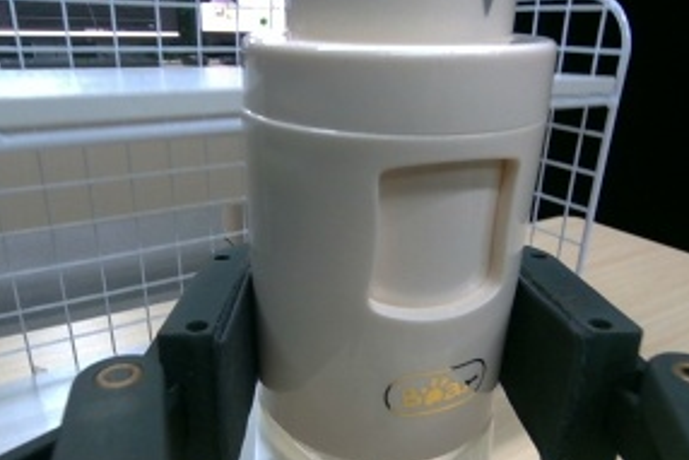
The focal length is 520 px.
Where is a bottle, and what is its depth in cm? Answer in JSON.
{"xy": [396, 90], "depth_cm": 6.0}
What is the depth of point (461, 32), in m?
0.07
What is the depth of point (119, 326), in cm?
40.2
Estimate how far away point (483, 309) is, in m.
0.07
